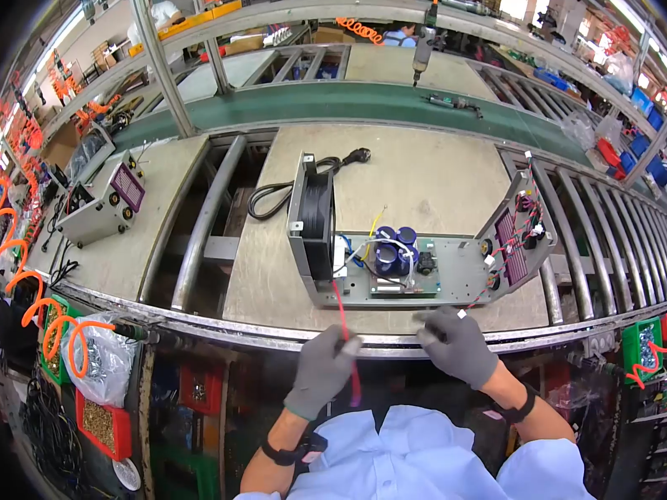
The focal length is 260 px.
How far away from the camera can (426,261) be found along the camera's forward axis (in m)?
0.436

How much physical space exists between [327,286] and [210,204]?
1.336 ft

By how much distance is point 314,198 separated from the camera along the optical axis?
321mm

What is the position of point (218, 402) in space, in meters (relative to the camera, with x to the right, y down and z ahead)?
(-0.396, 0.506, 0.686)

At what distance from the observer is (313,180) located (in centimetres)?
33.3

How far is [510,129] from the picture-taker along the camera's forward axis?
28.88 inches

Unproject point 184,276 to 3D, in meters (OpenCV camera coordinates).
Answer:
(-0.356, 0.061, 0.537)

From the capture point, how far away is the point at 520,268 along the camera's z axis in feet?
1.130

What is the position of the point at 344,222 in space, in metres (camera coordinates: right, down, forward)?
(0.023, -0.059, 0.549)

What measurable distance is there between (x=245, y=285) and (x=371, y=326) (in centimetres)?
26.1

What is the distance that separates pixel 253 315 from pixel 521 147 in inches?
39.77

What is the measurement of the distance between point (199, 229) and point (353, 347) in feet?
1.583

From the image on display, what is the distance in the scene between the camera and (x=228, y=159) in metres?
0.709

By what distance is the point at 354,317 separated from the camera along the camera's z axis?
0.455 m

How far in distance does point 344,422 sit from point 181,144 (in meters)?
1.011

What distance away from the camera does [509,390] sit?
0.254 metres

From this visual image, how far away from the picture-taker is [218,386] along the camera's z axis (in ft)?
2.310

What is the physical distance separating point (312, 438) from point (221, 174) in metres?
0.695
